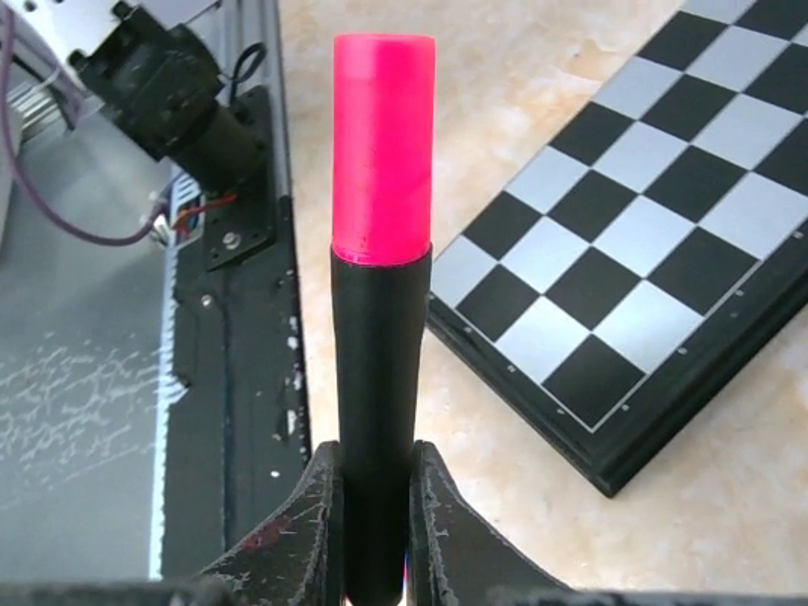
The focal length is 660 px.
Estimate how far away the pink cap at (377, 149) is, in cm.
9.4
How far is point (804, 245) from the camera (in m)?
0.28
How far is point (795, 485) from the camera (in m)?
0.28
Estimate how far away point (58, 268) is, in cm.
65.7
